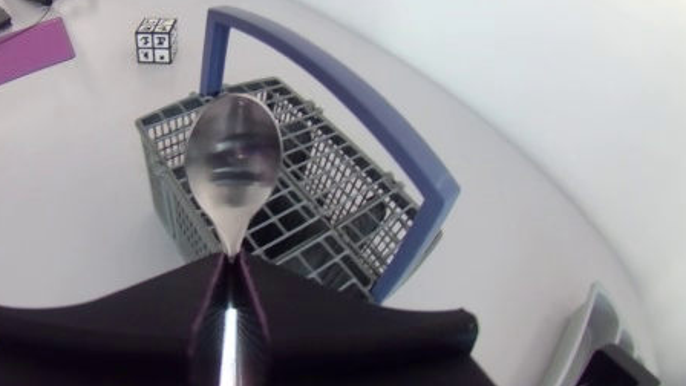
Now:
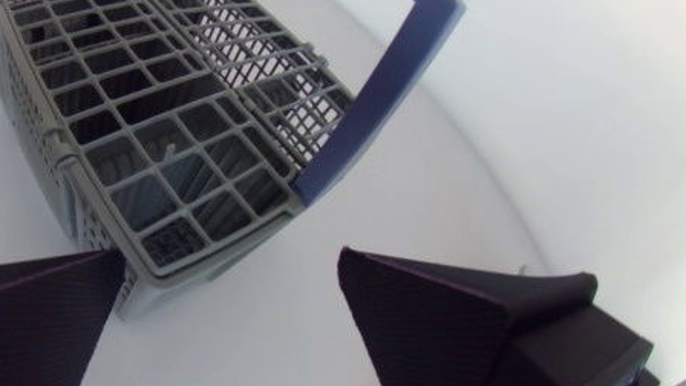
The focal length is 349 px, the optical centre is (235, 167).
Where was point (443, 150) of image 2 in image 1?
[520, 190]
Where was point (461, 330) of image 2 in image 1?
on the gripper
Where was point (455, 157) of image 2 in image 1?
[532, 192]
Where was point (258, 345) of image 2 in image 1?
hidden
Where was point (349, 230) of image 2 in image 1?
[439, 281]
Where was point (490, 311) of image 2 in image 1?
on the gripper
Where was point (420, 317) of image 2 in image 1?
on the gripper
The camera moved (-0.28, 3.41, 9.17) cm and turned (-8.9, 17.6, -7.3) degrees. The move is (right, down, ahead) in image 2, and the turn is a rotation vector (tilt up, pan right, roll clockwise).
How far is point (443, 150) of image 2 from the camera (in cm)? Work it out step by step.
In image 1: (520, 190)
Lens distortion: too large to triangulate
Depth ≈ 45.2 cm
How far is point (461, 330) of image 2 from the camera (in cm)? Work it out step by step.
In image 1: it moves with the camera, so can't triangulate
Depth ≈ 4.7 cm
